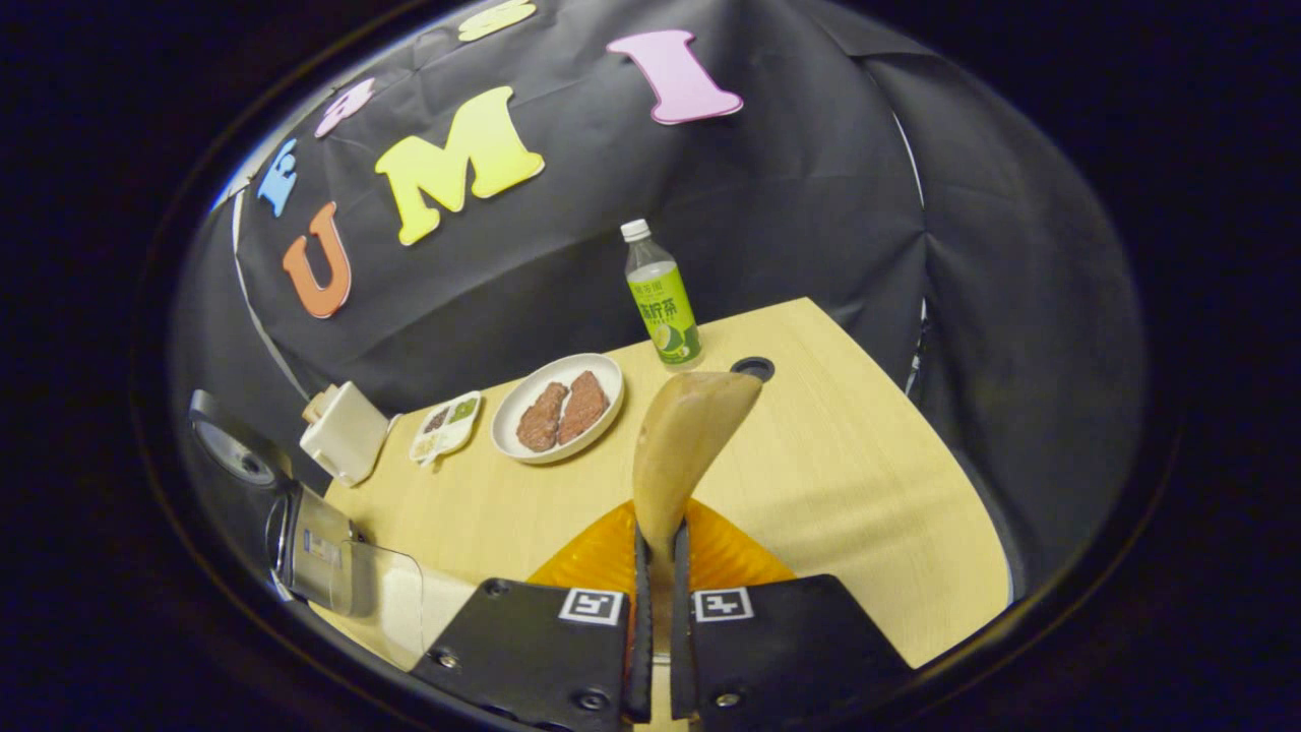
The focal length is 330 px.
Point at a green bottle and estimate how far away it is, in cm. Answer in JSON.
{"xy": [653, 272], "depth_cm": 34.3}
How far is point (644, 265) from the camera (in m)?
0.34
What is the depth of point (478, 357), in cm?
64.8
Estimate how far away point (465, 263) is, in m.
0.53
